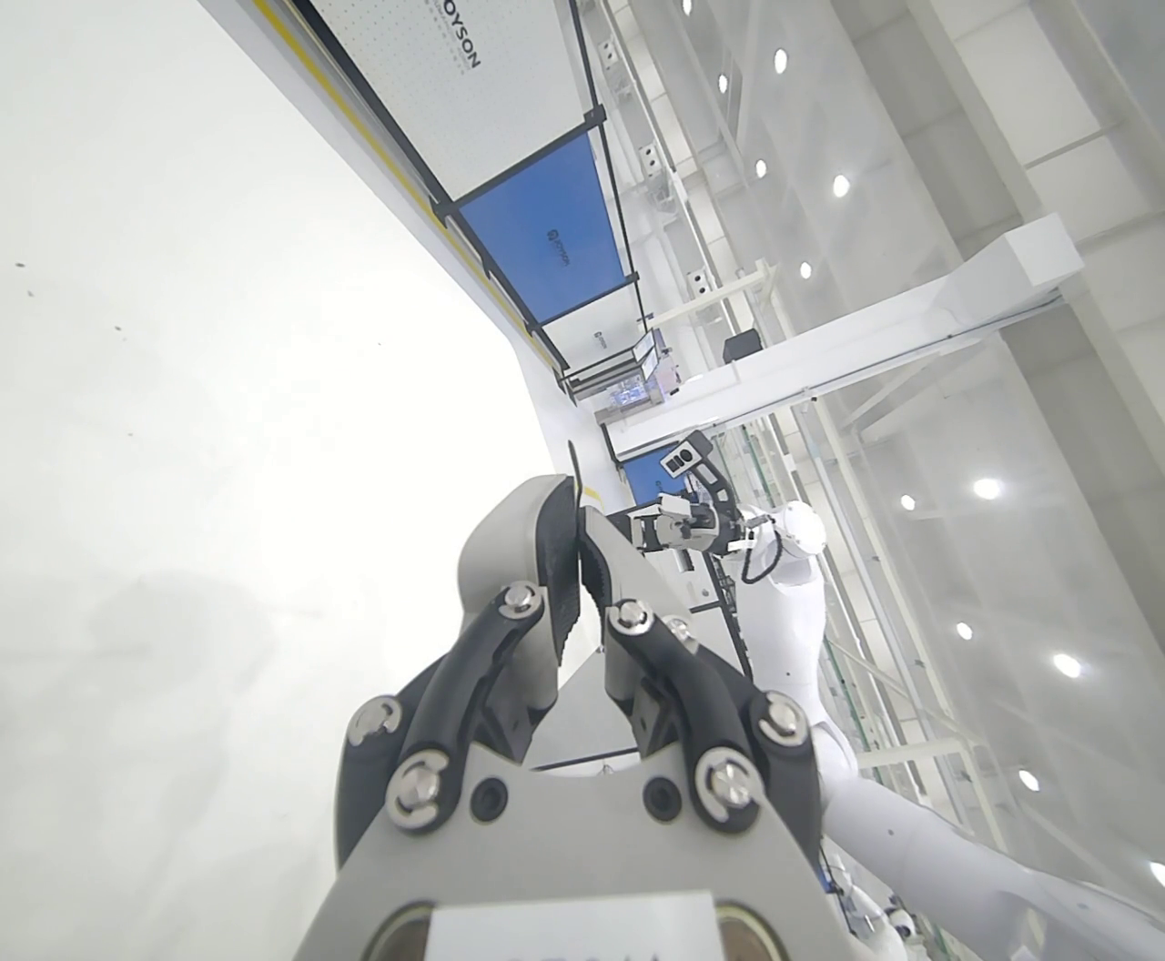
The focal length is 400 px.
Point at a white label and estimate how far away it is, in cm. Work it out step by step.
Position in the image: (644, 925)
Endpoints: (430, 926), (716, 926)
Span in pixels = 716 - 430 = 286 px
Physical span ≈ 3.3 cm
Depth = focal length · physical span / span in pixels = 400 · 3.3 / 286 = 4.6 cm
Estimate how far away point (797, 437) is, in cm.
445.0
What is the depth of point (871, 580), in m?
4.290
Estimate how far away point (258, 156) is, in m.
0.283
